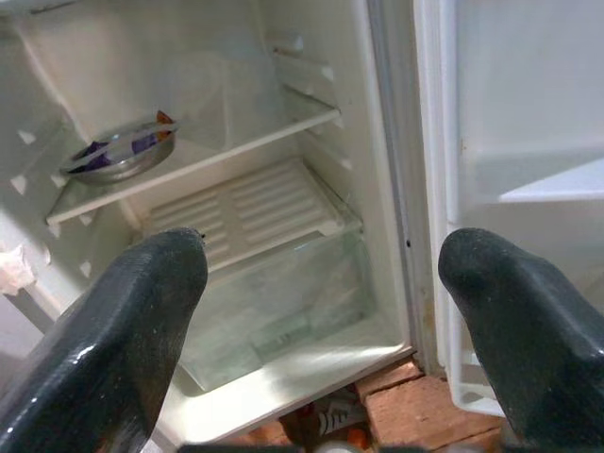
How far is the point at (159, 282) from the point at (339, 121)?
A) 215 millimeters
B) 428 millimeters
B)
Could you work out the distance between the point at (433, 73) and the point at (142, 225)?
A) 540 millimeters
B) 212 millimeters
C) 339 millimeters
A)
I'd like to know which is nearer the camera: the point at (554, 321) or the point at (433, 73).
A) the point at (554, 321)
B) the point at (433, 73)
A)
